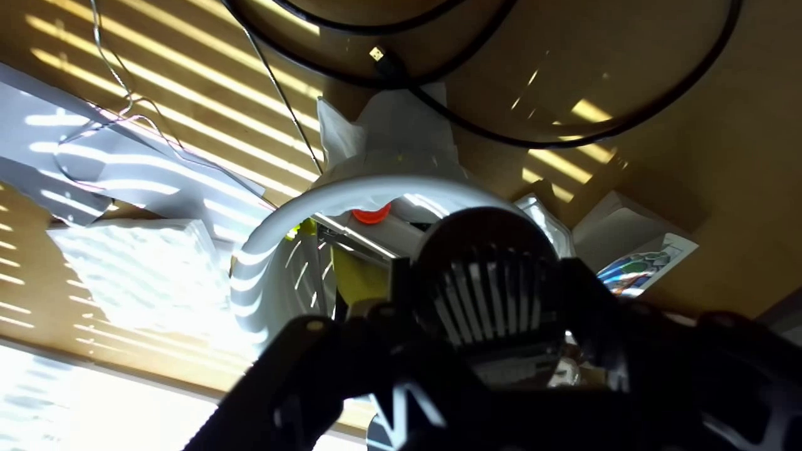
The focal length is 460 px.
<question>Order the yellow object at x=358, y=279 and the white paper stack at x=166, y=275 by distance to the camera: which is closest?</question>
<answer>the yellow object</answer>
